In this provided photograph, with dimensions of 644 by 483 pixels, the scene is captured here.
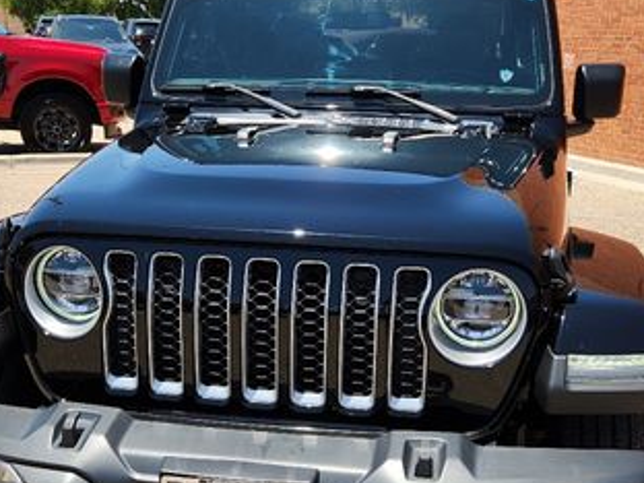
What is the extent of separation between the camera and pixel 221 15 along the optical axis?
369 cm

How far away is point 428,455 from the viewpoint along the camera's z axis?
2033 mm

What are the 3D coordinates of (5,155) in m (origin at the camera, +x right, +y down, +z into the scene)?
(-4.07, -1.09, 12.33)

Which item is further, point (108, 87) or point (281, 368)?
point (108, 87)

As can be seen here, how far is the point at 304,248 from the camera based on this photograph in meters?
2.20

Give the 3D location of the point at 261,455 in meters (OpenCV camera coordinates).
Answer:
(-0.13, 0.47, 2.05)

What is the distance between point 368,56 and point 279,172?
116 cm

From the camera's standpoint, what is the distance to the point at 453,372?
2.19m

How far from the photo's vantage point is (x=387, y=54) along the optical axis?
3500 mm

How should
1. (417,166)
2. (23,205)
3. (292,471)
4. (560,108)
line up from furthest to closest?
(23,205) → (560,108) → (417,166) → (292,471)

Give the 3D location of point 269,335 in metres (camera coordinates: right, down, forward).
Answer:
(-0.12, 0.22, 2.24)

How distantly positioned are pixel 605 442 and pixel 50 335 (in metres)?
1.39

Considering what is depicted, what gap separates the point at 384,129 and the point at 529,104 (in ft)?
2.14

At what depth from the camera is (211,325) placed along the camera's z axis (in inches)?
89.4

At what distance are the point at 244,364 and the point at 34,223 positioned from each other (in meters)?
0.62

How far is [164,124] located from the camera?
10.7 feet

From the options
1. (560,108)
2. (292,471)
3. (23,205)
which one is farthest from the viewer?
(23,205)

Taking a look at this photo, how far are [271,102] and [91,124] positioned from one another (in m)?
9.94

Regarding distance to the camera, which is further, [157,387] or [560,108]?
[560,108]

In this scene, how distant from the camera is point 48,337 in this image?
7.76ft

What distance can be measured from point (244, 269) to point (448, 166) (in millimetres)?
725

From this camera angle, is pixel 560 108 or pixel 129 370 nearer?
pixel 129 370

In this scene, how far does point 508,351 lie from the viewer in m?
2.18
